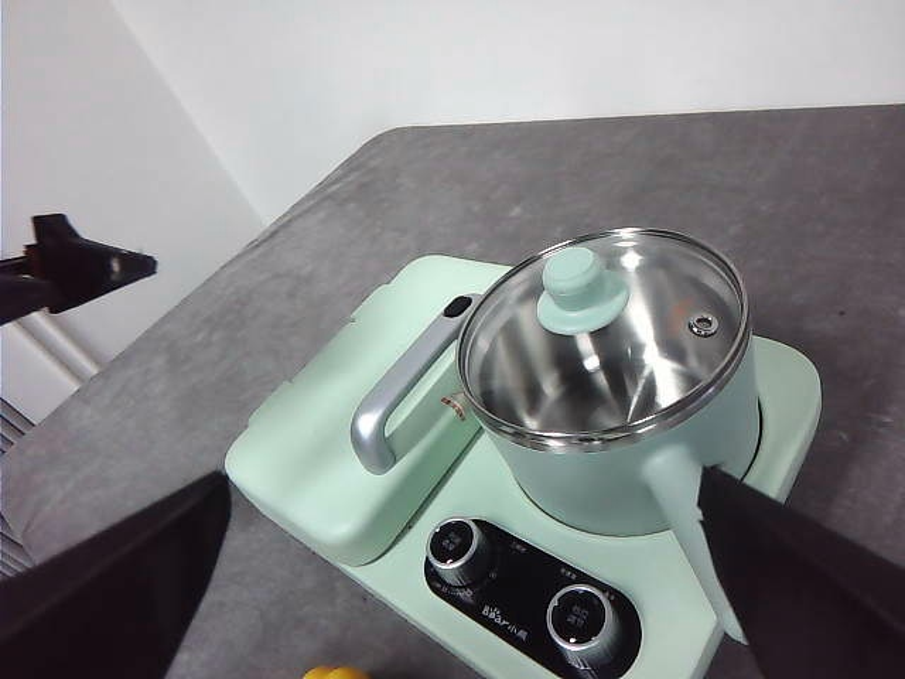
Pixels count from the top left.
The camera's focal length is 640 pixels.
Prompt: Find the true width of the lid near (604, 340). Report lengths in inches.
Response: 4.0 in

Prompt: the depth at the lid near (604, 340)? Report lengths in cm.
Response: 32.5 cm

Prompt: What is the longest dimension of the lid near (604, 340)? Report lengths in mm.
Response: 152 mm

